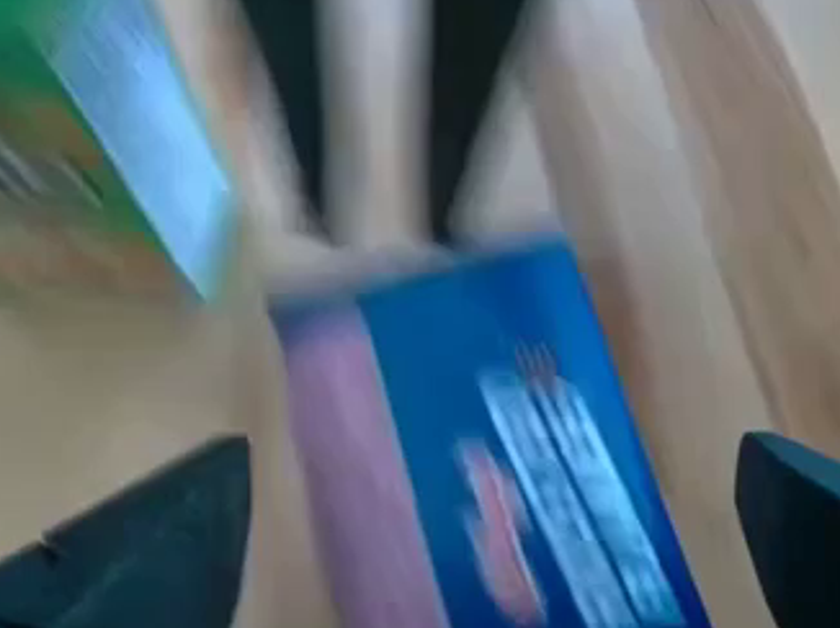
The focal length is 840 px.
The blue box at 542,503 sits 0.01m from the gripper's fingertips.
